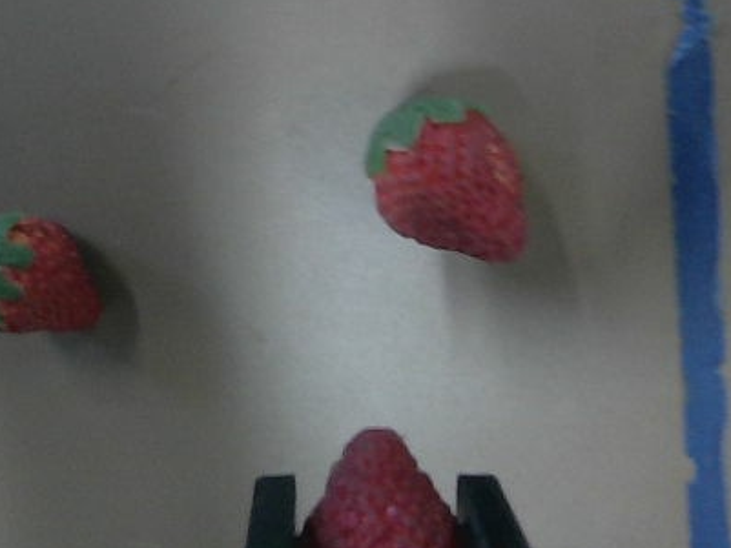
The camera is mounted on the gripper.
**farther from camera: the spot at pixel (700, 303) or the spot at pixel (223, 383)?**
spot at pixel (223, 383)

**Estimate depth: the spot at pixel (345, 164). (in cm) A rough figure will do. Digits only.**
20

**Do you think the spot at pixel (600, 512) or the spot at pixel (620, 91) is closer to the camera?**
spot at pixel (620, 91)

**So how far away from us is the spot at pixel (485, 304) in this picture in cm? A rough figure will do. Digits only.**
21

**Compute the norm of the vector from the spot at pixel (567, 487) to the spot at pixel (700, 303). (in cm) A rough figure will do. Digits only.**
6

